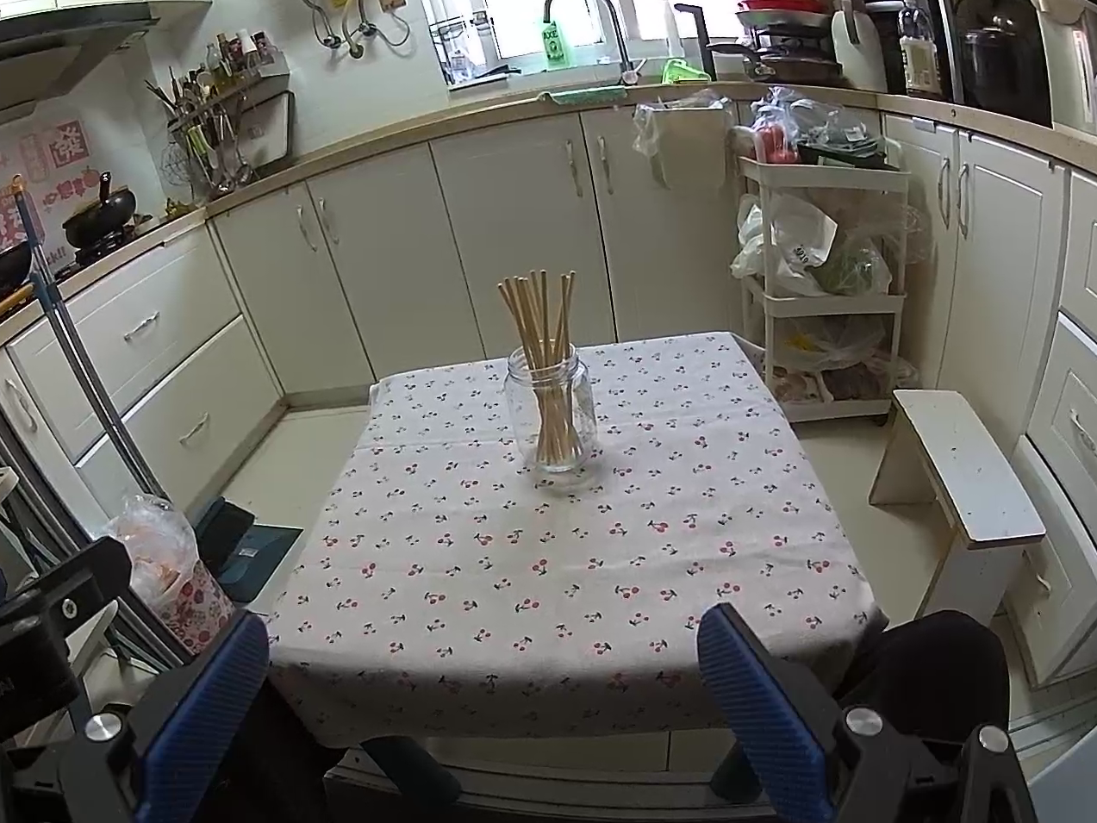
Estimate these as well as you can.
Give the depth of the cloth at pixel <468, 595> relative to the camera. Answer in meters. Around 0.433 m.
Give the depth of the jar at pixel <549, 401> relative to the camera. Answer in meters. Around 0.489 m.
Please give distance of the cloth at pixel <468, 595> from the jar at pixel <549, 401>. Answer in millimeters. approx 192 mm
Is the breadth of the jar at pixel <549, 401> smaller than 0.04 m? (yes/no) no
